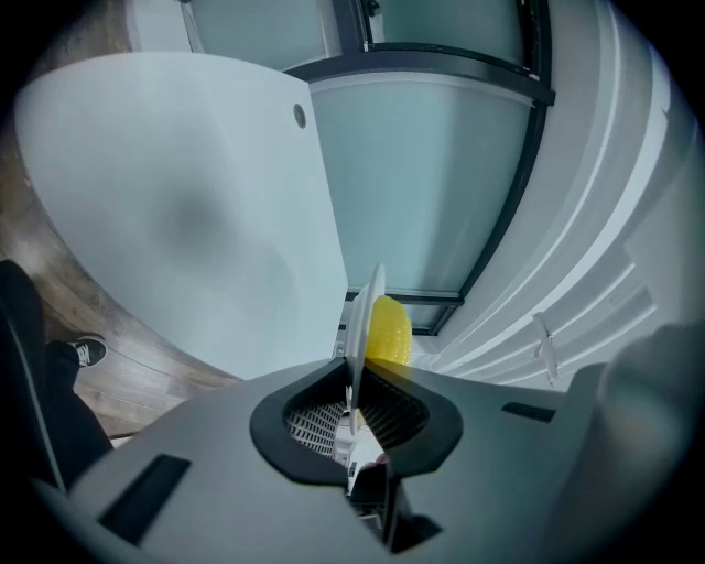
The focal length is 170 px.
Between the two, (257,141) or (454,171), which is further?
(454,171)

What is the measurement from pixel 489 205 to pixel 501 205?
0.08m

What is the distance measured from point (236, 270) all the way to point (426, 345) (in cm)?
239.2

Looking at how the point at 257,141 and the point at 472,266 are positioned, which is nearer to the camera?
the point at 257,141

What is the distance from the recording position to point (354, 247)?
120.4 cm

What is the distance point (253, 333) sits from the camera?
258 millimetres

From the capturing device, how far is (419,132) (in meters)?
0.56

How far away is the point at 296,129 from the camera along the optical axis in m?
0.30

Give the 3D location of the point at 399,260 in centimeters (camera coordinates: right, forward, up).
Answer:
(35.1, 124.6, 15.1)

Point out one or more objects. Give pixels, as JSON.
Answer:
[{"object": "plate", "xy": [367, 313]}, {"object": "corn", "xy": [391, 332]}]

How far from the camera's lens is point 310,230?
1.455ft

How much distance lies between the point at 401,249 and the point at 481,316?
836mm

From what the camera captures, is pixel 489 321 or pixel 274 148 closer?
pixel 274 148

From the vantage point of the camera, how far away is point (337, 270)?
716 millimetres

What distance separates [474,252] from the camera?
1054 millimetres

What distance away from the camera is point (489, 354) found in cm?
115.1

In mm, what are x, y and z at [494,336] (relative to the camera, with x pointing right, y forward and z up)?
(1200, 1132, -484)

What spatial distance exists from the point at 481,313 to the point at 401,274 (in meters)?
0.71
